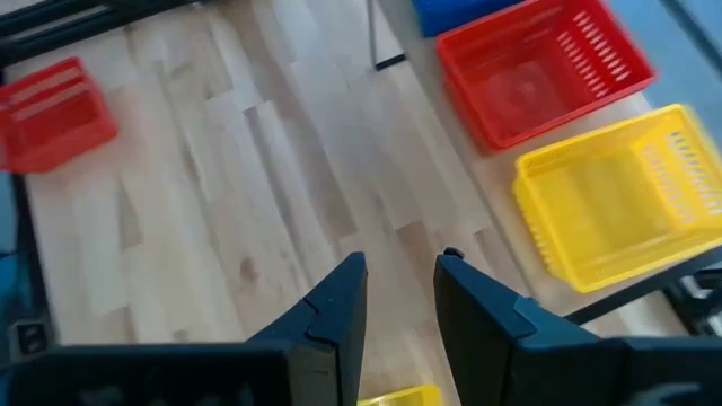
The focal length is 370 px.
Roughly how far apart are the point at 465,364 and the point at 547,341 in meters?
0.027

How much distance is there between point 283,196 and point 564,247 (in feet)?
1.122

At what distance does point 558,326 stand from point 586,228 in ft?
1.014

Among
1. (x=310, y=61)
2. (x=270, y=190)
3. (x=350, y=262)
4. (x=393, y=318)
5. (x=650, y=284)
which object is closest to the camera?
(x=350, y=262)

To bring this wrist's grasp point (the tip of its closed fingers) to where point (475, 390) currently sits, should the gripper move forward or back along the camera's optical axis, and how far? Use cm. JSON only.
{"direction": "back", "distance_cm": 3.3}

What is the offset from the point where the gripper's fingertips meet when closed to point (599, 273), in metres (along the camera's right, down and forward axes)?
(0.177, 0.038, 0.183)

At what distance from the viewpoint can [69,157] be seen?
50.9 centimetres

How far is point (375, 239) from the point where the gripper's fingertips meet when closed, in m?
0.373

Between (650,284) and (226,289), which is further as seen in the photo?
(226,289)

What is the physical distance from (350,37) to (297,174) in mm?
238

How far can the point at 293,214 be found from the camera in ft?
1.612

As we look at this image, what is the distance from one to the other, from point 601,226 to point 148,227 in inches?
20.88

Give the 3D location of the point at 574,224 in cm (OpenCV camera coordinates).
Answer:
(18.7, 1.9, 32.8)

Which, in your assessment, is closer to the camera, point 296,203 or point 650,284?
point 650,284

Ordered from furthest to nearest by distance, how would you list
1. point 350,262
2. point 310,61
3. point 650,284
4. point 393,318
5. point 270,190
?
point 310,61 → point 270,190 → point 393,318 → point 650,284 → point 350,262

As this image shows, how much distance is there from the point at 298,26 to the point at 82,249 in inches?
17.54

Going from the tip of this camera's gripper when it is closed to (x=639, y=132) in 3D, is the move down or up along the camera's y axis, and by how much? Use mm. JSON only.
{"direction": "up", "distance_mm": 81}

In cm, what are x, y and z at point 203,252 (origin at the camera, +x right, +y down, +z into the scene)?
(-21.5, 6.3, 47.7)

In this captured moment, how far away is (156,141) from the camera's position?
524 millimetres

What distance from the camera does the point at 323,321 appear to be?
6.4 cm

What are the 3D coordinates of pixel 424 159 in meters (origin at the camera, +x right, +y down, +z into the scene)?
(0.080, -0.062, 0.512)

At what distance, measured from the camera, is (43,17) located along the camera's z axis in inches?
22.00

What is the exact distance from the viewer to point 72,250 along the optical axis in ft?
1.573

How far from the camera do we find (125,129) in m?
0.530

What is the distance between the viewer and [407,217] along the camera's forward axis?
48.9 cm

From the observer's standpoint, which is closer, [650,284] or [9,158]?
[650,284]

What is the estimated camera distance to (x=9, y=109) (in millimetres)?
499
